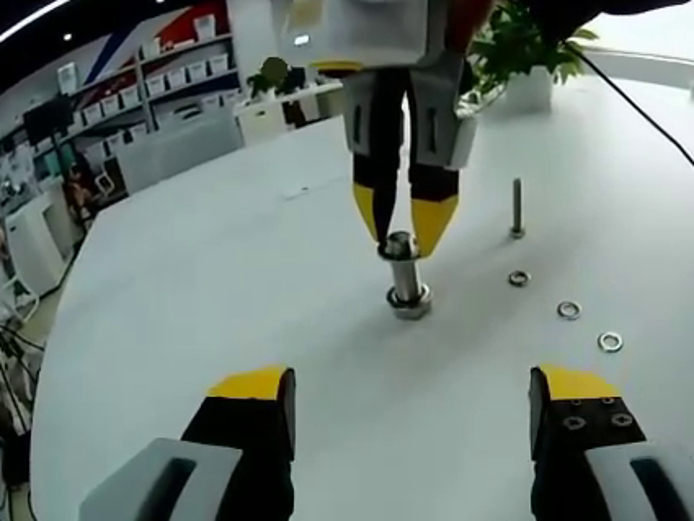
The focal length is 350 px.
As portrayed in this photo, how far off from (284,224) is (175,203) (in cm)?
38.8

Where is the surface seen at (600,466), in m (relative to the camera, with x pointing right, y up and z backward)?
(0.052, -0.048, -0.050)

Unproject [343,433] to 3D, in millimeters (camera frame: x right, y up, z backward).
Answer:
(-5, -106, -193)

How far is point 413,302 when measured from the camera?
0.26 meters

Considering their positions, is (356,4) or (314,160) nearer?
(356,4)

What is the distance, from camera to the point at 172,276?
1.342ft

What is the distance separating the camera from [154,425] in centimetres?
21.6

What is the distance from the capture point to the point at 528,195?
1.264ft

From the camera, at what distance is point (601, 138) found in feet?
1.68

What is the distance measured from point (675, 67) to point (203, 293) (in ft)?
8.28

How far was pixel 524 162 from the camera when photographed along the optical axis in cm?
47.4

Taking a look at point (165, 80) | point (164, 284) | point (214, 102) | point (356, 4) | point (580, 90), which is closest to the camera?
point (356, 4)

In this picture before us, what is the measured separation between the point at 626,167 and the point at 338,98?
123.39 inches

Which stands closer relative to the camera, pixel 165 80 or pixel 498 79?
pixel 498 79

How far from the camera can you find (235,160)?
0.92m

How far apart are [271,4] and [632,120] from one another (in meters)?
5.74

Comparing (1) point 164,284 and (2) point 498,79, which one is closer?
(1) point 164,284

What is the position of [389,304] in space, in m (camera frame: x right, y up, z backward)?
(0.035, -0.037, -0.283)

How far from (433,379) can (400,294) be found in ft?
0.24

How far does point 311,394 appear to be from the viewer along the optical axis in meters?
0.22

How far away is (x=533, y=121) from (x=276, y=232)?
0.65 m

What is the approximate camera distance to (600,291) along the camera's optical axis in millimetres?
223

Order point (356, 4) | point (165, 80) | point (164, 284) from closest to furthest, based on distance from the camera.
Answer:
1. point (356, 4)
2. point (164, 284)
3. point (165, 80)
